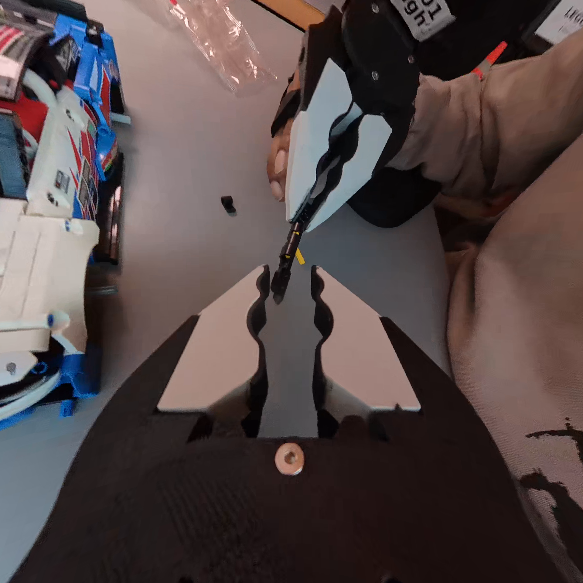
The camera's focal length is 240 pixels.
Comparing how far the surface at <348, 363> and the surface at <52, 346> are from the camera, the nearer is the surface at <348, 363>.
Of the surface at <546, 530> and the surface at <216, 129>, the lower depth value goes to the surface at <546, 530>.
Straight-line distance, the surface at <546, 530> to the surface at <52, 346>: 32.0 cm.
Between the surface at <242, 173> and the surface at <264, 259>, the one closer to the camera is the surface at <264, 259>.
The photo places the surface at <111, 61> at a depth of 18.6 cm.
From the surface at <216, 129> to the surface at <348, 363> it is 27.6 cm.
